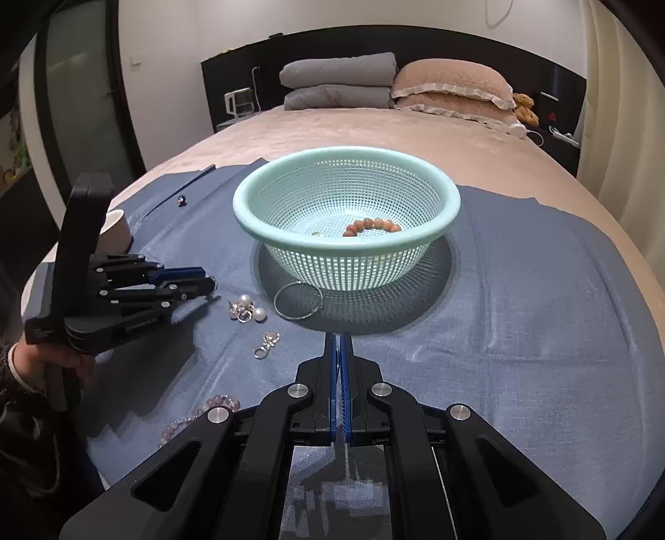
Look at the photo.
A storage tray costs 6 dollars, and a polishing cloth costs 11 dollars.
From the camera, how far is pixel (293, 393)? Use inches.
3.0

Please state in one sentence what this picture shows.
The picture shows jewellery and a mint-green plastic basket on a blue-grey cloth spread over a bed, with black gripper jaws in the foreground.

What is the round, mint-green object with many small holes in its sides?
A plastic basket

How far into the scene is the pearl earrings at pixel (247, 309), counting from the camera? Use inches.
8.7

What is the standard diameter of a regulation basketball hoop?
18 inches (about 46 cm)

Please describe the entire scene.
A bed with a peach cover is partly covered by a blue-grey cloth, on which a mint-green basket holding a string of reddish-brown beads and several other pieces of jewellery rest. A hand at the left holds a black gripper, and another gripper's jaws extend from the bottom of the view. Grey folded bedding and peach pillows lie against a dark headboard in the background.

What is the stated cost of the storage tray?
6 dollars

